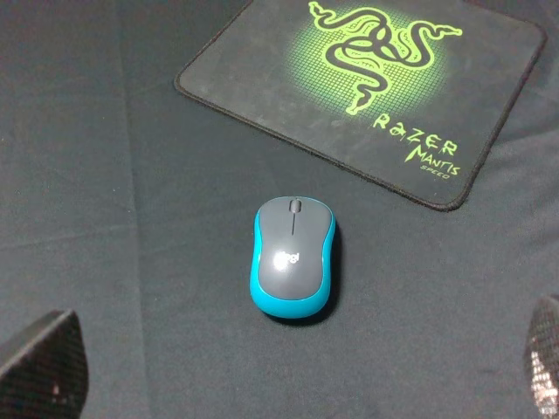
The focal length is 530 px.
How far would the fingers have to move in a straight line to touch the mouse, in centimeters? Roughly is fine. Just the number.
23
